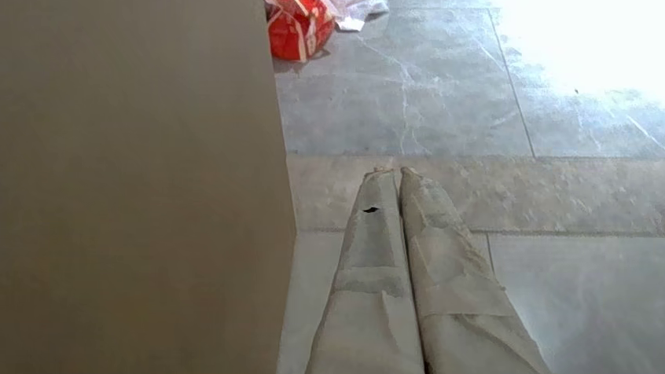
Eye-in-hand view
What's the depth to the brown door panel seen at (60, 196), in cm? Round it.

28

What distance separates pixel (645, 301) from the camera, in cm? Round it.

93

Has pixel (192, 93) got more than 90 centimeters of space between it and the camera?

no

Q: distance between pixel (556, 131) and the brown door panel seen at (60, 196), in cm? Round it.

127

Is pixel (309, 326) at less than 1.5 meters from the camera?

yes

